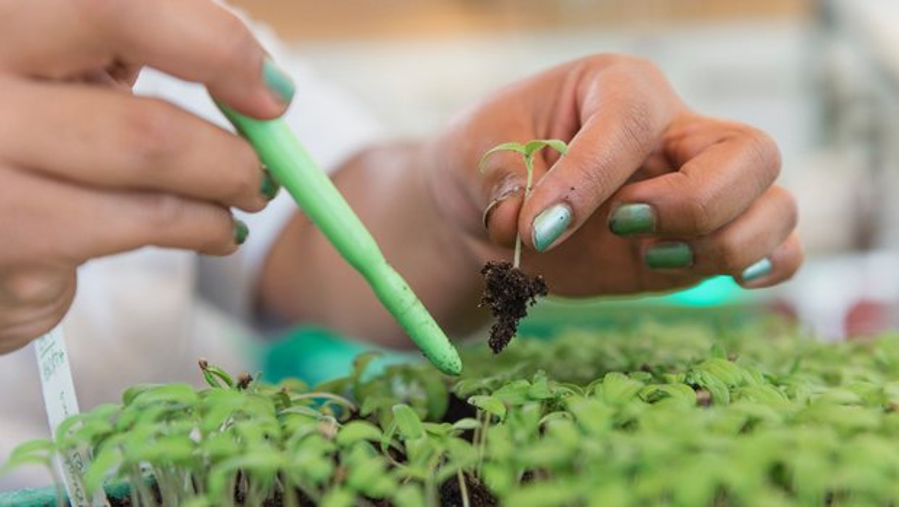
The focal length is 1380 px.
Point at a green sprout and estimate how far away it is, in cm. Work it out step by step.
Pixel: (528, 161)
Opposite edges: (512, 265), (529, 141)
Apparent size = √((529 - 512)² + (265 - 141)²) = 125 px
Actual size ≈ 3.6 cm
Depth = focal length · actual size / apparent size = 1380 · 3.6 / 125 = 39.7 cm
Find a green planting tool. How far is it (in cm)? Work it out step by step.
Pixel: (344, 232)
Opposite edges: (222, 105), (460, 371)
Apparent size = √((460 - 222)² + (371 - 105)²) = 357 px
Actual size ≈ 9.7 cm
Depth = focal length · actual size / apparent size = 1380 · 9.7 / 357 = 37.5 cm
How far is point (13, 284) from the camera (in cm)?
37.7
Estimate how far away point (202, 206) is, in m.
0.382
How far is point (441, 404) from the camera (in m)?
0.434
